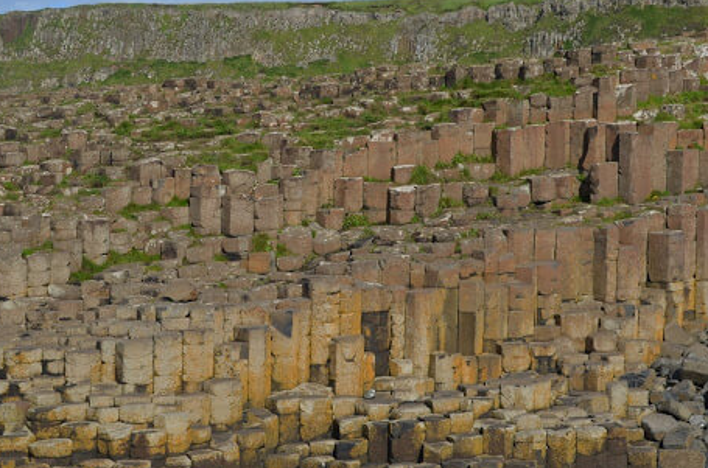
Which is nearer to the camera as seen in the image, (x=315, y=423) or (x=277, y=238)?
(x=315, y=423)

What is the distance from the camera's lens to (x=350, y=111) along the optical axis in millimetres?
42430

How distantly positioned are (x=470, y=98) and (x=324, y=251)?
13.1 meters

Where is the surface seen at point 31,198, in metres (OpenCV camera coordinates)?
(-8.72, -0.97, 34.06)

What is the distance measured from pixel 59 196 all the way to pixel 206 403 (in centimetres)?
1276

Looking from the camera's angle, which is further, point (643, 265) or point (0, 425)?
point (643, 265)

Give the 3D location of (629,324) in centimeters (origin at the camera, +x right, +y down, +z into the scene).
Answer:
(656, 215, 2992)

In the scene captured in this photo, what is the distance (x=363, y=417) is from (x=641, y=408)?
21.1 ft

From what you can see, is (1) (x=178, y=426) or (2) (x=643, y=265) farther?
(2) (x=643, y=265)

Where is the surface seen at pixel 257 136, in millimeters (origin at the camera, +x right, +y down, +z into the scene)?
(-3007, -3055, 39130)

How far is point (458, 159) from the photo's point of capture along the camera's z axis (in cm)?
3588

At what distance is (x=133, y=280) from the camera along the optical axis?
2832 centimetres

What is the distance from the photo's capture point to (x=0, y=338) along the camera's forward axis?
2444cm

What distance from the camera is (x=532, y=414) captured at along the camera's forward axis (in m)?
25.3

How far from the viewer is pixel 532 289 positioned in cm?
2917

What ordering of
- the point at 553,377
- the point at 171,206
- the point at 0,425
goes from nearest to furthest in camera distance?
the point at 0,425 → the point at 553,377 → the point at 171,206

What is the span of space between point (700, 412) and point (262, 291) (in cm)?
974

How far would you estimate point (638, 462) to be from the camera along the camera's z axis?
24.9m

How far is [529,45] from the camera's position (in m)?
77.8

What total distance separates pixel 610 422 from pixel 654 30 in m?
50.7

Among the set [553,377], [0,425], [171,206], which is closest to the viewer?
[0,425]

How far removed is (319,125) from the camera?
41.0 meters

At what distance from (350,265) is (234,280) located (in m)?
2.76
